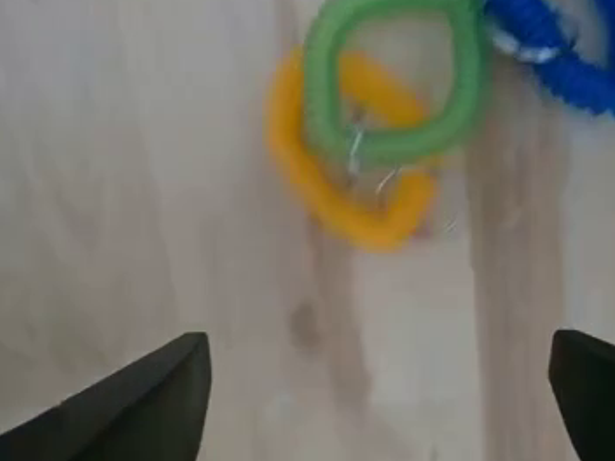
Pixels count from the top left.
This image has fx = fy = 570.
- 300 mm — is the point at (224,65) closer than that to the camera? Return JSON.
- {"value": true}
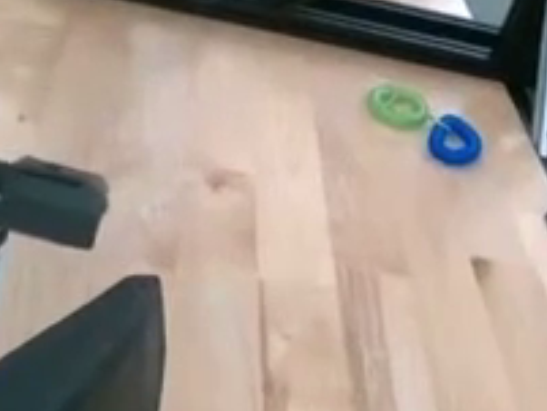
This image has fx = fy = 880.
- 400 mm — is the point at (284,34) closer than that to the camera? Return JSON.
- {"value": false}
